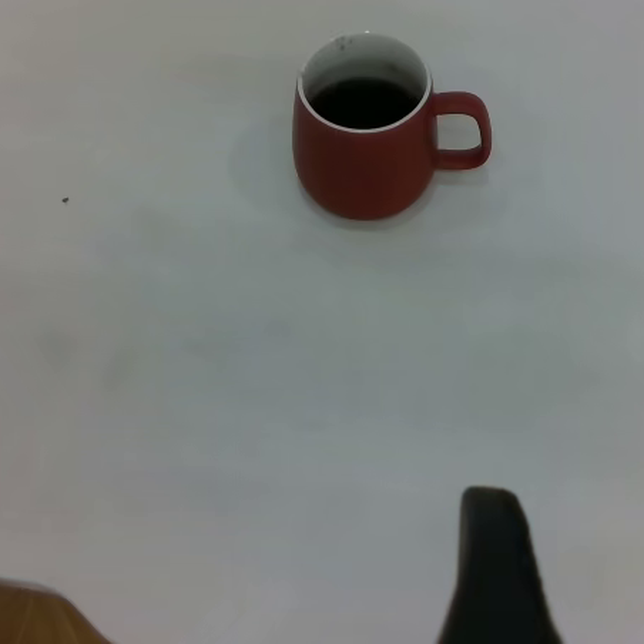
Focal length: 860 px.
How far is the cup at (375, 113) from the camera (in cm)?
53.9
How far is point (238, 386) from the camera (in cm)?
51.6
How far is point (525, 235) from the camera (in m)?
0.57
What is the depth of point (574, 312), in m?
0.54
